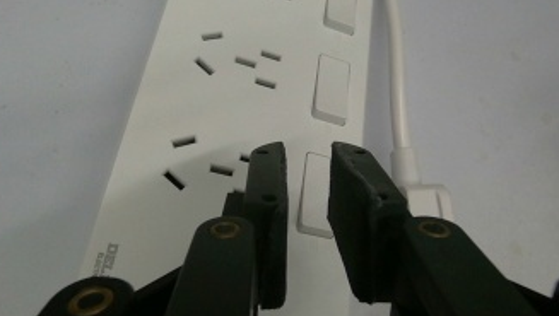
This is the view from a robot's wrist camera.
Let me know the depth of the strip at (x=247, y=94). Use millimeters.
About 137 mm from the camera.

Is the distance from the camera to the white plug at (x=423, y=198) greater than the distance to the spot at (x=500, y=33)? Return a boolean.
False

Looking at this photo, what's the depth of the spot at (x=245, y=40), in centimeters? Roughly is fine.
Depth: 14 cm.

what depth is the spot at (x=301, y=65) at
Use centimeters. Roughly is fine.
Its depth is about 15 cm.

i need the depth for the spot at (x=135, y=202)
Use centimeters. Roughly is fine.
It's roughly 11 cm from the lens.

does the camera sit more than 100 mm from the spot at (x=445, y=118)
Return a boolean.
True

